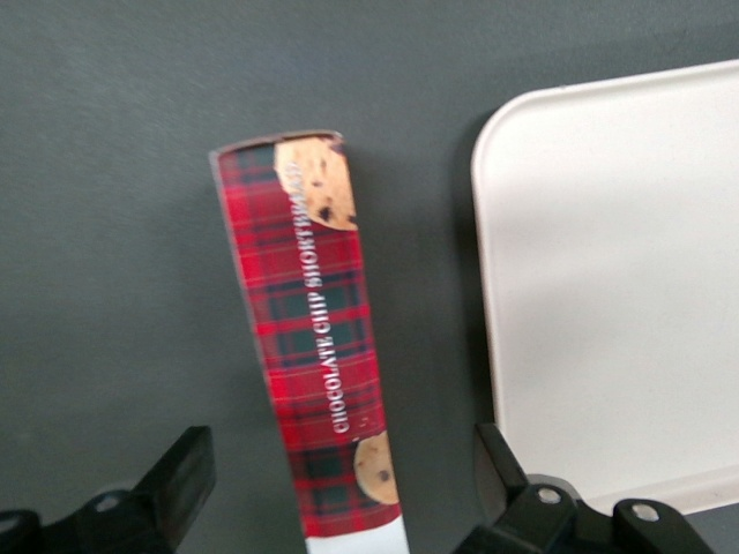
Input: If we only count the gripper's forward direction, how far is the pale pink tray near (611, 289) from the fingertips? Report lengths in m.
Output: About 0.094 metres.
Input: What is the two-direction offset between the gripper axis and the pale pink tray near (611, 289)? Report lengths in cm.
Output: Aligning the claw with the pale pink tray near (611, 289) in the gripper's frame takes 14.7 centimetres to the right and 3.4 centimetres up.
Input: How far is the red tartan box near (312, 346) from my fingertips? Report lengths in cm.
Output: The red tartan box near (312, 346) is 3.5 centimetres away.
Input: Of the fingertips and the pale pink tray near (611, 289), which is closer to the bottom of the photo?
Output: The fingertips are closer to the bottom edge than the pale pink tray near (611, 289).
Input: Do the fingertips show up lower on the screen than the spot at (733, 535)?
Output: No.
